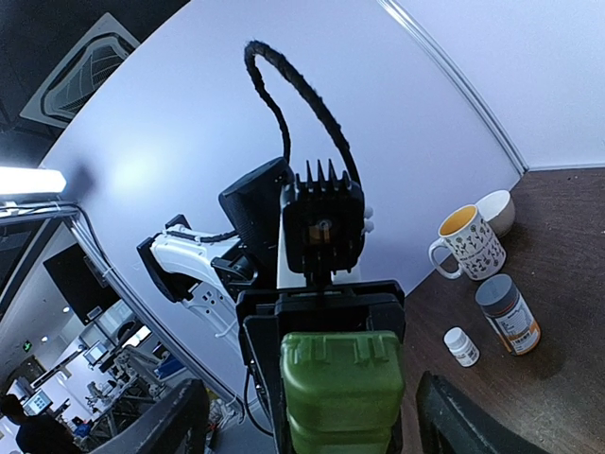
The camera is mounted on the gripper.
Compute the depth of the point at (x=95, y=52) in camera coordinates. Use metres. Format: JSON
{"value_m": 1.743}
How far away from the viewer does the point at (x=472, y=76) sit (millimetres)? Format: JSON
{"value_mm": 684}
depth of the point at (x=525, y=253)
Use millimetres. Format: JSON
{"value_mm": 486}
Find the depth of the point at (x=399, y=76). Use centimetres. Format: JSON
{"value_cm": 72.5}
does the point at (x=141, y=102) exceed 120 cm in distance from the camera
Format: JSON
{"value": false}
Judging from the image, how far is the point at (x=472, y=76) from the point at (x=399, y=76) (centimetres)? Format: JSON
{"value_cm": 19.4}
